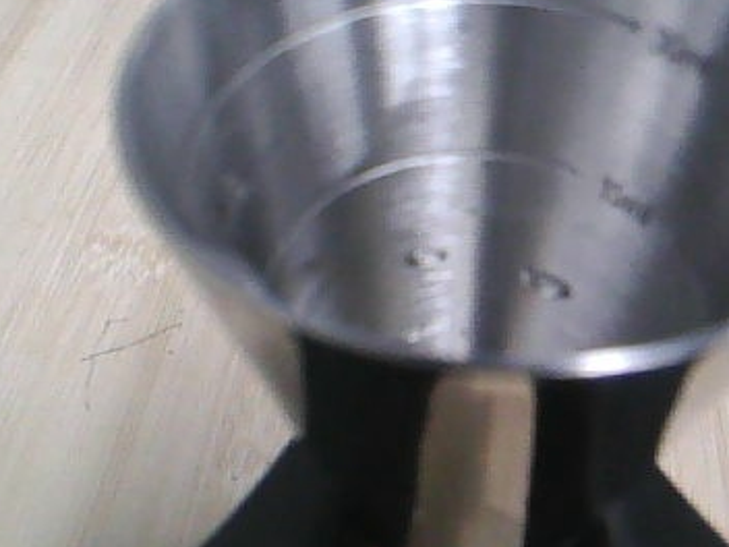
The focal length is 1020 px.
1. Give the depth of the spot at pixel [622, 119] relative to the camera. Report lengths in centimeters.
9.3 cm
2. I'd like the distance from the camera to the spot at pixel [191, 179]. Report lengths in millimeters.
78 mm
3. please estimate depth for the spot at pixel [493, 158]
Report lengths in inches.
4.0 in
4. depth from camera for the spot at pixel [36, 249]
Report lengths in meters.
0.239 m
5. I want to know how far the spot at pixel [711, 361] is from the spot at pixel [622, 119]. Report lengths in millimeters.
42 mm
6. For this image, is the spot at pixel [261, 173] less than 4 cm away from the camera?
no
